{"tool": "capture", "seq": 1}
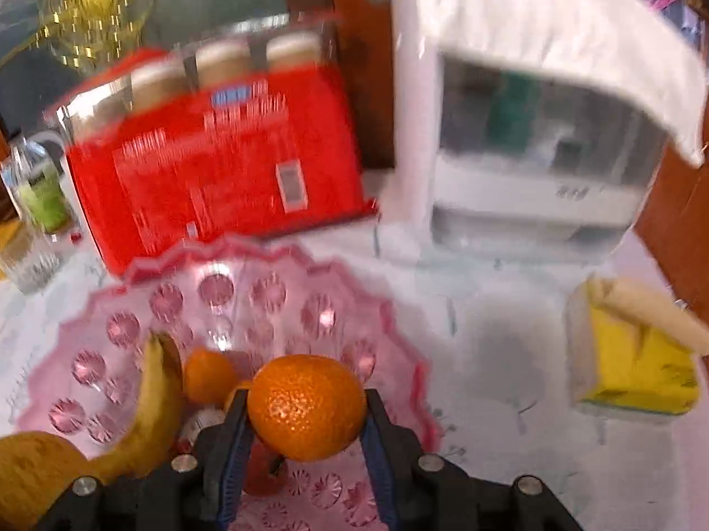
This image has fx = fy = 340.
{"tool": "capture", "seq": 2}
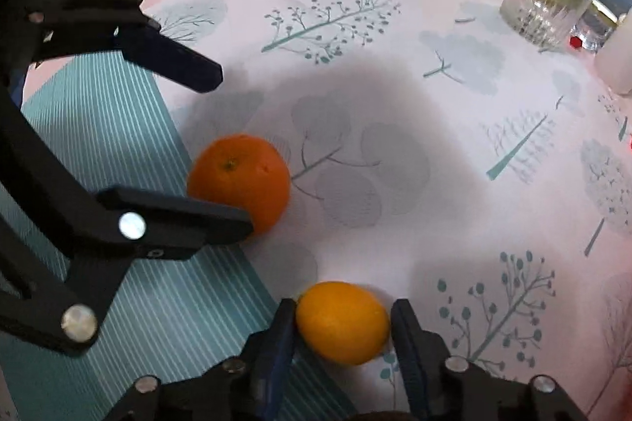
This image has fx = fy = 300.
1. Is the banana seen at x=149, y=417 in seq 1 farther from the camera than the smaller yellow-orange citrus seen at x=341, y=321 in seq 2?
yes
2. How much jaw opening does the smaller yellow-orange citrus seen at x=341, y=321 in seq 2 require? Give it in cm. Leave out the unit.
3.6
